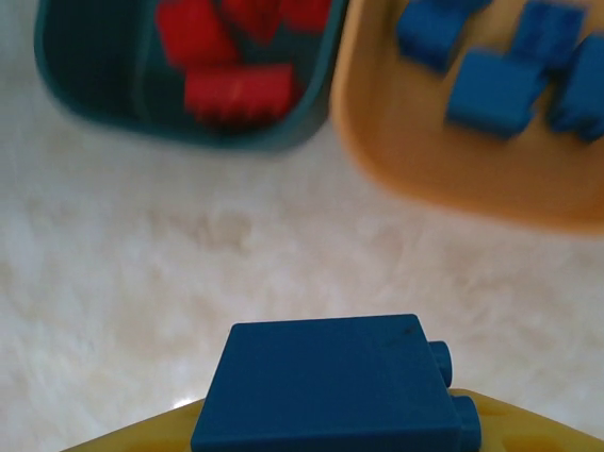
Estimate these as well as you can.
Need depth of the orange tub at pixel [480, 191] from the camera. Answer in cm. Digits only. 24.3
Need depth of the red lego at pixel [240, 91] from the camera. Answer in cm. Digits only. 23.6
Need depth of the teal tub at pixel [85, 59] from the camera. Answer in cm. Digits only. 24.2
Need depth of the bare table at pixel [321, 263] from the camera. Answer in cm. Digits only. 26.4
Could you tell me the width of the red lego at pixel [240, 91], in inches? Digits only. 1.2
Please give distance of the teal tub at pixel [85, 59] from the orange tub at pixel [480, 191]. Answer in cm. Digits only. 24.3
